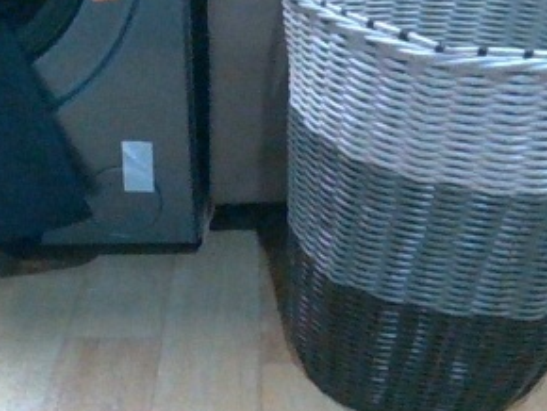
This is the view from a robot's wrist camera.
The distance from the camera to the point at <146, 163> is 40.2 in.
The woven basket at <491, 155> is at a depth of 26.4 in.
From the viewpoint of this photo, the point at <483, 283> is 28.9 in away.
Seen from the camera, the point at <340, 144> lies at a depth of 28.9 in.
